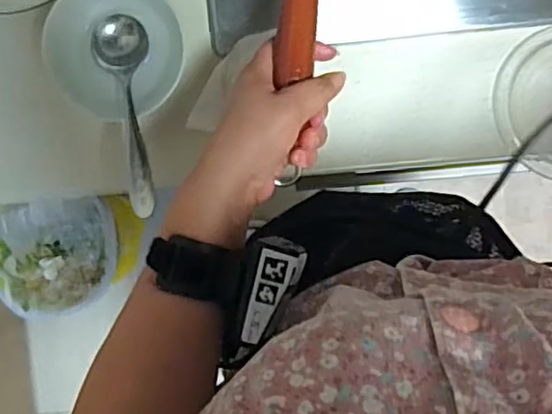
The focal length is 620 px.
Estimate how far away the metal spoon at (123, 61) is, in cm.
50.9
